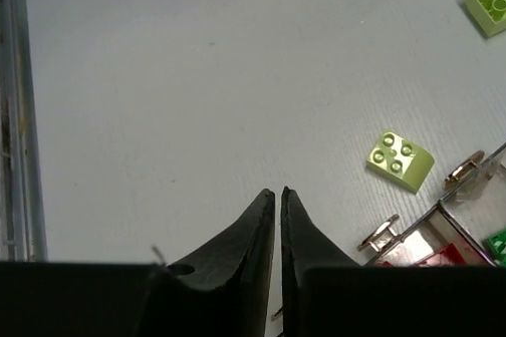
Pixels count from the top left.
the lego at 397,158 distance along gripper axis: 0.115 meters
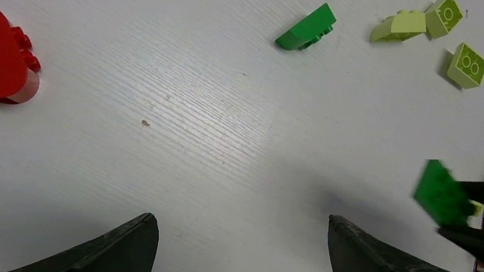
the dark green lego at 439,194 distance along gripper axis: 0.058 meters
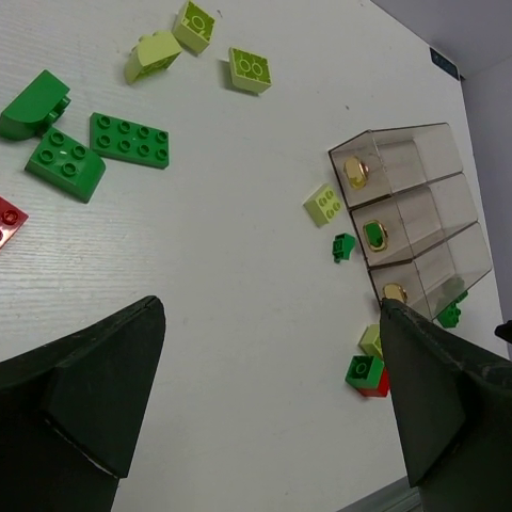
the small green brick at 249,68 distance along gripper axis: 0.344 meters
